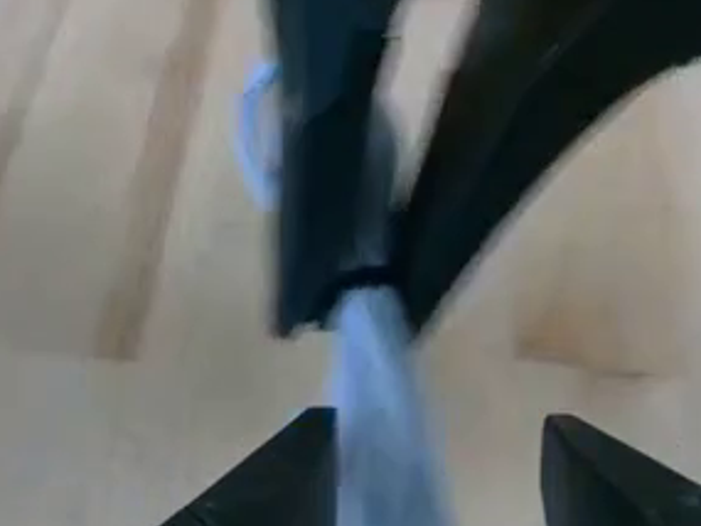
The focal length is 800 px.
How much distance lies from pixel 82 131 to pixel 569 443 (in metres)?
0.156

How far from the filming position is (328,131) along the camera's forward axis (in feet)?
0.407

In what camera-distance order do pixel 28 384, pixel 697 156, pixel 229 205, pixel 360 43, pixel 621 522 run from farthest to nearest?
1. pixel 697 156
2. pixel 229 205
3. pixel 28 384
4. pixel 360 43
5. pixel 621 522

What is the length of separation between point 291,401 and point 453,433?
0.037m

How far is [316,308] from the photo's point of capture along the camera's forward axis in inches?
5.31

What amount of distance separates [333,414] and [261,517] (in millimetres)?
33

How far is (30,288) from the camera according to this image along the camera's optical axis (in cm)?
18.2

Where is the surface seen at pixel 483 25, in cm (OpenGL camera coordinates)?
(2.3, 4.1, -14.0)

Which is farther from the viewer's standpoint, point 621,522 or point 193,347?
point 193,347

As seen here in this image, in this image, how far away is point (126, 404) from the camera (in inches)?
6.77

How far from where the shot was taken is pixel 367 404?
127mm

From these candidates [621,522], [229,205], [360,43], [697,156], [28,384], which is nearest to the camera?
[621,522]

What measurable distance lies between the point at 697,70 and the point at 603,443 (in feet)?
0.637

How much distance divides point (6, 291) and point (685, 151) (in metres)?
0.187

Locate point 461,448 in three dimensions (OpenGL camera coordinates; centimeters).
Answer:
(2.5, -4.2, -17.8)

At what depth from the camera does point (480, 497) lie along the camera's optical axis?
173 mm

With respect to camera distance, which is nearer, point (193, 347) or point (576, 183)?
point (193, 347)

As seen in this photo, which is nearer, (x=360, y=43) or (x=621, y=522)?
(x=621, y=522)

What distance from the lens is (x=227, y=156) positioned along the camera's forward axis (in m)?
0.208

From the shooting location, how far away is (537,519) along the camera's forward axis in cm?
17.2

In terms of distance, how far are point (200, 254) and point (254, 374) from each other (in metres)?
0.034

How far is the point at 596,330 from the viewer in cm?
19.8

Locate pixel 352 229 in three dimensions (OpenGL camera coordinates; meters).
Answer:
(0.000, 0.005, -0.132)
